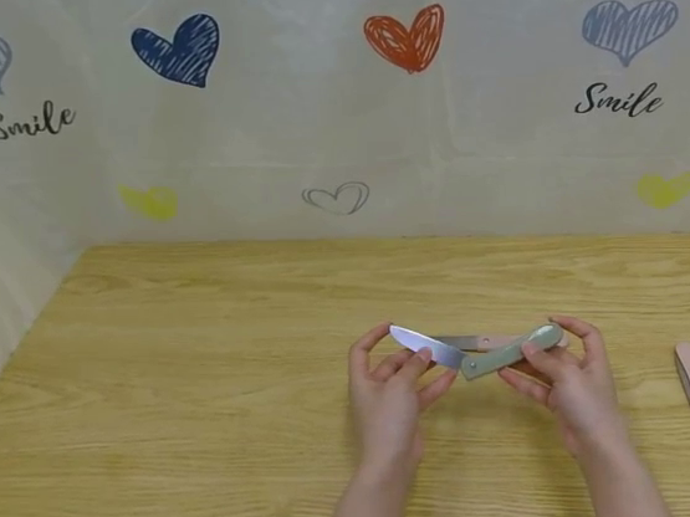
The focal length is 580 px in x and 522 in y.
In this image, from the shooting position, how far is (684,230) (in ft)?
2.372

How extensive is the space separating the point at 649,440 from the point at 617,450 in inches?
6.17

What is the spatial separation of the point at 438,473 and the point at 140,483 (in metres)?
0.277

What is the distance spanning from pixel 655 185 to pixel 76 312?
719 mm

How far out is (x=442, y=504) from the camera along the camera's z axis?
537 mm

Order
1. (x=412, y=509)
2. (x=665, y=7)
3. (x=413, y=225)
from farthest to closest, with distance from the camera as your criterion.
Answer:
(x=413, y=225) > (x=412, y=509) > (x=665, y=7)

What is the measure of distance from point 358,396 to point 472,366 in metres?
0.106

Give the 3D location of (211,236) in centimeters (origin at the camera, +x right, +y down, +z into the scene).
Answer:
(-17.7, -3.7, 82.6)

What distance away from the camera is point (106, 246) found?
849mm

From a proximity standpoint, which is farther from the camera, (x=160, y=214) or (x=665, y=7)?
(x=160, y=214)

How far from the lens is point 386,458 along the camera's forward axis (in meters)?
0.447

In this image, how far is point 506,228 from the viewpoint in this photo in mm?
749

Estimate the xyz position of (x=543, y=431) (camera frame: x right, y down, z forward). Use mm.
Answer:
(196, 188, 568)

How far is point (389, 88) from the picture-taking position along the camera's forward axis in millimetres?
554

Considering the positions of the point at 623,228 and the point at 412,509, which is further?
the point at 623,228

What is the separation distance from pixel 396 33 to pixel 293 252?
0.381 meters

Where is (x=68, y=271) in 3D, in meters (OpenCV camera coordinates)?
(-0.349, 0.014, 0.823)

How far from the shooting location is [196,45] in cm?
54.2

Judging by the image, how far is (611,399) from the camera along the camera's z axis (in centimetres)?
44.8

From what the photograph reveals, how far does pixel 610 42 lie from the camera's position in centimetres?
48.4

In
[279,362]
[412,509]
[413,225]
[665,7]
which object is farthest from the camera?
[413,225]

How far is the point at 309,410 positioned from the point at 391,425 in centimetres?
19.1

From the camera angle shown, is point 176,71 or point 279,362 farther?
point 279,362
